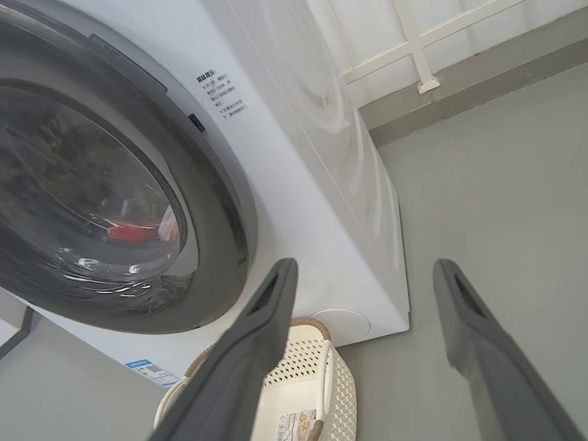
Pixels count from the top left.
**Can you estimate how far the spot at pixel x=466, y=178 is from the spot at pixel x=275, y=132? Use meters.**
0.636

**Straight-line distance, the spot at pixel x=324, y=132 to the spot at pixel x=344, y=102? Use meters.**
0.221

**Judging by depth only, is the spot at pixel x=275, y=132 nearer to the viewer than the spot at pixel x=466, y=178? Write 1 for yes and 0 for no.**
1

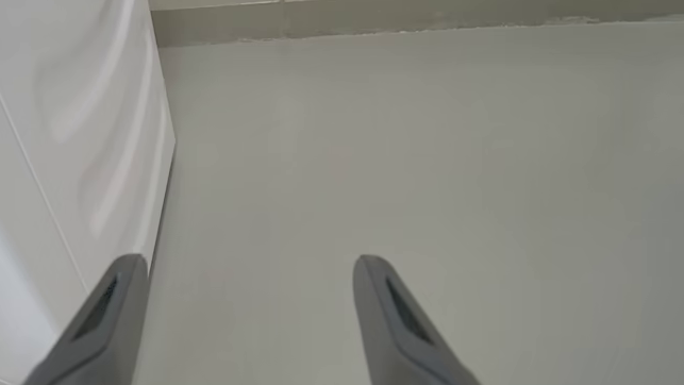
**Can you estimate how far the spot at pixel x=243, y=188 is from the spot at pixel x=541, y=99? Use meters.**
0.498

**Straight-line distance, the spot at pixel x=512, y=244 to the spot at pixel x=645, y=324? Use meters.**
0.149

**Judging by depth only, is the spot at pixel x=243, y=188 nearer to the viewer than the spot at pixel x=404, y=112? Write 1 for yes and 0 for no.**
1

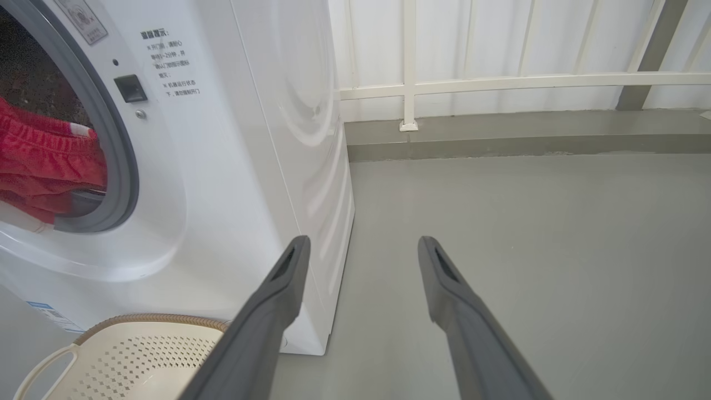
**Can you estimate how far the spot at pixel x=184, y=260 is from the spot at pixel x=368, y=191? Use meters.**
0.664

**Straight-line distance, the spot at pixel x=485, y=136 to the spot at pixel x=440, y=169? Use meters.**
0.212

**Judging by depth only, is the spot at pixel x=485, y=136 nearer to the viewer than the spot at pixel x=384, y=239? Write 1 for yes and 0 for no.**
0

